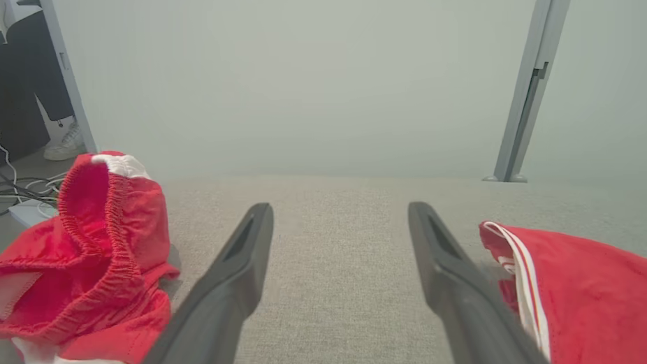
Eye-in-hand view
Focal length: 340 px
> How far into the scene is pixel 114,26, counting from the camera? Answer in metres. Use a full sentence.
Along the camera's viewing axis, pixel 114,26 is 0.727 m out.
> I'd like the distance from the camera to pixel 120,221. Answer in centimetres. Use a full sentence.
Pixel 120,221 appears at a camera distance of 25.0 cm.
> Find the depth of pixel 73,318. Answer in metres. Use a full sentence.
Measured from the camera, pixel 73,318 is 0.218 m away.
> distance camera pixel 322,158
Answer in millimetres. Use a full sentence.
Pixel 322,158 is at a depth of 817 mm.
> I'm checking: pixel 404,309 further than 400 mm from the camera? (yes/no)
No
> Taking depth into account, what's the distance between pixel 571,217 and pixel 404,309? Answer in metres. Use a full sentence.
In the real scene, pixel 571,217 and pixel 404,309 are separated by 0.265 m, point to point.
